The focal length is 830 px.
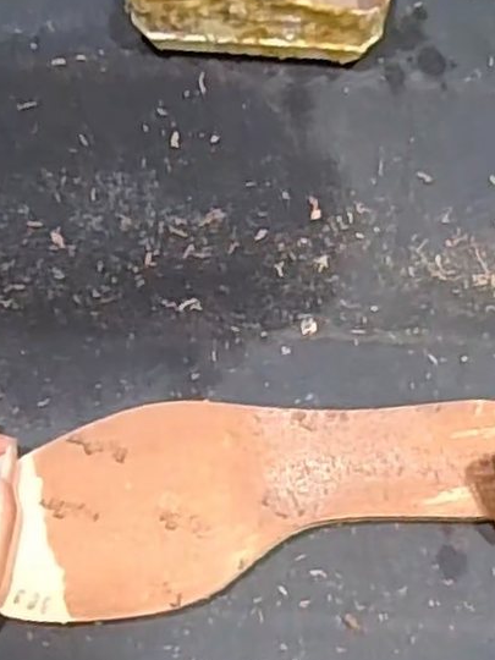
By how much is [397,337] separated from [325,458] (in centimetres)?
7.4

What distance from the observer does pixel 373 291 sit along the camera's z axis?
423 mm

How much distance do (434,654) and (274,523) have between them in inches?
3.42

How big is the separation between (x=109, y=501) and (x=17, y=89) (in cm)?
22.5

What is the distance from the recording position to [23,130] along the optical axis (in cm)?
44.5

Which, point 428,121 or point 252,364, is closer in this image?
point 252,364

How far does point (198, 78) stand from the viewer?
0.44m

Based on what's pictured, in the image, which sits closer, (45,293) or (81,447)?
(81,447)

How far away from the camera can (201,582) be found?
1.121 feet

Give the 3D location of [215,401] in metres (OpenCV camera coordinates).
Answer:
(-0.014, 0.033, 0.376)

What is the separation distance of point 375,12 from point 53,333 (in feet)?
0.71

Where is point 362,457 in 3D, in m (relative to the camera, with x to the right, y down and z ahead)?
(0.050, 0.056, 0.358)

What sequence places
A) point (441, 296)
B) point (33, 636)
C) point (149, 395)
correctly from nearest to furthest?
1. point (33, 636)
2. point (149, 395)
3. point (441, 296)

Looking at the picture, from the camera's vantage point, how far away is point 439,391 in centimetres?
38.3

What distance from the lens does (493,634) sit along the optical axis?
13.58 inches

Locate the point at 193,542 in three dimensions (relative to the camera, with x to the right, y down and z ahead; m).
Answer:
(-0.023, 0.089, 0.346)

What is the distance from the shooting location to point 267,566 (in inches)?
14.04

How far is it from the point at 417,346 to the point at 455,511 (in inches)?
3.17

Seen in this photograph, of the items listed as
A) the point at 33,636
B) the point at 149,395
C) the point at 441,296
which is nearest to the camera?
the point at 33,636

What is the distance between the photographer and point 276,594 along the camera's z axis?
35.1 centimetres

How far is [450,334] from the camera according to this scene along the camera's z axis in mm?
396

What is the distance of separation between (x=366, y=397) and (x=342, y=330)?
0.04m
